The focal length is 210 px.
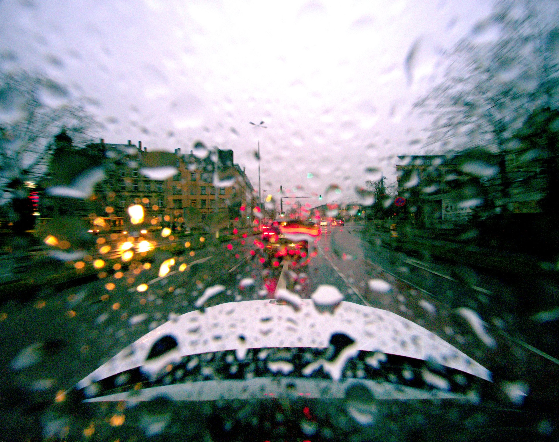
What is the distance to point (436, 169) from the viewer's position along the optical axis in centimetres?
1218

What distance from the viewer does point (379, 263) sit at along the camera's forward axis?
7433 mm

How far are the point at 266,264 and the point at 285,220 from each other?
1765mm

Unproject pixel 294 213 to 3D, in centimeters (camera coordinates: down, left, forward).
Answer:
(-22, -41, 785)

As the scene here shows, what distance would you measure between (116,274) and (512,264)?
39.0 ft

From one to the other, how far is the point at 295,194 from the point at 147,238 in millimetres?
22798

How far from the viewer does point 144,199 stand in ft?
165

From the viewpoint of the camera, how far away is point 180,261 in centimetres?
789

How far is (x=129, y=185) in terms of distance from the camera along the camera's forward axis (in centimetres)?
4932

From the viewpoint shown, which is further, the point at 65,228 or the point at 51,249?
the point at 65,228

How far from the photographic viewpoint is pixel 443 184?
557 inches

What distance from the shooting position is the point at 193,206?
52.3m

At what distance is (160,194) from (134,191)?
19.1 feet

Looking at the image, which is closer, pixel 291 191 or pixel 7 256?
pixel 291 191

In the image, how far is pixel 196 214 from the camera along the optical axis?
52.4 meters

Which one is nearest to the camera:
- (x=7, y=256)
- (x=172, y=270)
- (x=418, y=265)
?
(x=172, y=270)

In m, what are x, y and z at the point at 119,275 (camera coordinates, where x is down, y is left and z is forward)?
(1.55, 4.61, 5.86)

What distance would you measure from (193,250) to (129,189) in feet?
167

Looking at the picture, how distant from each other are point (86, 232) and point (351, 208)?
43149 millimetres

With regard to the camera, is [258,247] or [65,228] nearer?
[258,247]

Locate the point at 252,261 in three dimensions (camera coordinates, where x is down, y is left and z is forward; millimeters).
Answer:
(1480, 1112, 7603)

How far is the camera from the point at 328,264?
23.7 feet

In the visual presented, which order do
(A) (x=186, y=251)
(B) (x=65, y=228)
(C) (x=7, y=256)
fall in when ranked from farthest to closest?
1. (B) (x=65, y=228)
2. (C) (x=7, y=256)
3. (A) (x=186, y=251)
